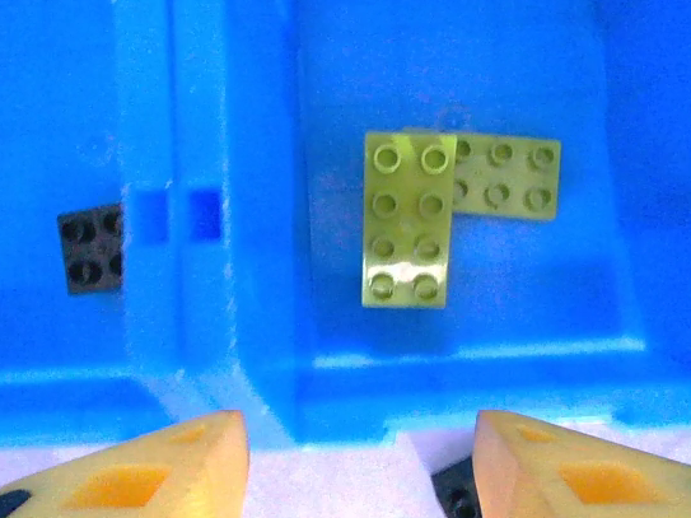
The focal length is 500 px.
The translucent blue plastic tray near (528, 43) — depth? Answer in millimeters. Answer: Approximately 205 millimeters.
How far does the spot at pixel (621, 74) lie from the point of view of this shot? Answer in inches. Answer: It's 7.5 inches away.
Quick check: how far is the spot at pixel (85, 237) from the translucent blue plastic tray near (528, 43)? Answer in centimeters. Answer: Around 19.5 centimeters, point to point.
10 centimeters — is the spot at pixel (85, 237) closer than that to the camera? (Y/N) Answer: N
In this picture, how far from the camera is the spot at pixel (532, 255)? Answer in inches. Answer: Around 7.9 inches.
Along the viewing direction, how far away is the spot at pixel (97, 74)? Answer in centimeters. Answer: 21.5 centimeters from the camera.
